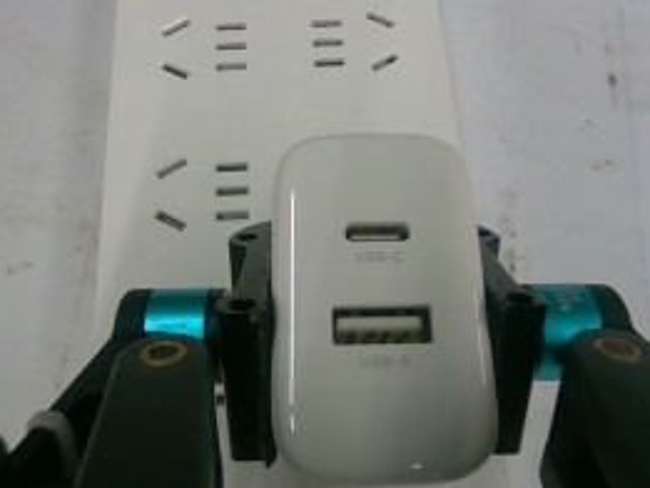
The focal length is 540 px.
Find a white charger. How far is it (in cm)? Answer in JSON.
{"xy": [379, 309], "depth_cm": 8.4}
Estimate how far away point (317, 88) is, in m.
0.136
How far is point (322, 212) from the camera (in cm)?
9.1
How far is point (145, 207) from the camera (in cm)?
12.6
